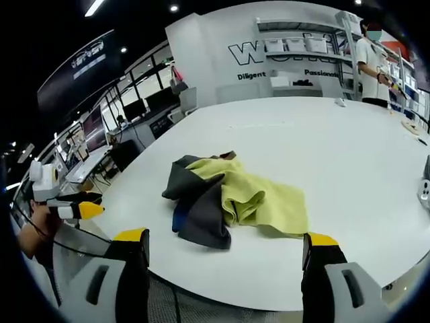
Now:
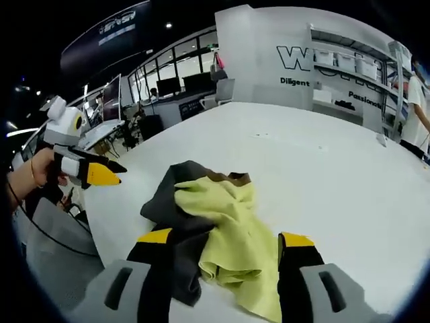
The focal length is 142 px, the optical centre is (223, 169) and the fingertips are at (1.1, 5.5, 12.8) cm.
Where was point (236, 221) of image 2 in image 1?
[235, 172]
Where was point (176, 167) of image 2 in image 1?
[178, 162]
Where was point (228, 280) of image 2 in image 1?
[245, 215]
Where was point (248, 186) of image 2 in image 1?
[236, 159]
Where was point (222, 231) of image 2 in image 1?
[229, 184]
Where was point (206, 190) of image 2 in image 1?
[209, 161]
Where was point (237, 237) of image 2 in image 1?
[240, 180]
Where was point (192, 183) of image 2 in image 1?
[198, 161]
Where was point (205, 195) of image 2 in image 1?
[210, 164]
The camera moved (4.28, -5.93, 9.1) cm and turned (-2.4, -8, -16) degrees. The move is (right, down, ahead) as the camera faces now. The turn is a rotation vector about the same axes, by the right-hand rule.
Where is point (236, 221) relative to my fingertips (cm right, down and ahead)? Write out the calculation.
Match in image 1: (235, 172)
Lens distortion: small
Without the rotation = (235, 172) rotated by (2.4, 8, 16) degrees = (255, 172)
Disparity in y = 172 - 221 = -49 px
Pixels from centre = 172 - 169 = 3 px
Depth = (focal length * move down - pixels from centre * move ahead) / disparity = (142 * (-5.93) - 3 * 9.1) / (-49) = (-842.06 - 27.3) / (-49) = -869.36 / (-49) = 17.7 cm
Right of the camera ~ 1.7 cm
Down from the camera ~ 6.9 cm
From the fingertips = (right, down, depth) - fingertips = (1.7, 6.9, 17.7) - (1.1, 5.5, 12.8) = (0.6, 1.4, 4.9) cm
Is that point where the fingertips would close? no
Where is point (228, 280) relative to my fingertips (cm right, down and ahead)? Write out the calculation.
Match in image 1: (245, 215)
Lens distortion: too large to triangulate
Depth ~ 13.9 cm
Right of the camera ~ 0.6 cm
Down from the camera ~ 14.0 cm
From the fingertips = (right, down, depth) - fingertips = (0.6, 14.0, 13.9) - (1.1, 5.5, 12.8) = (-0.5, 8.5, 1.1) cm
Is that point where the fingertips would close? no
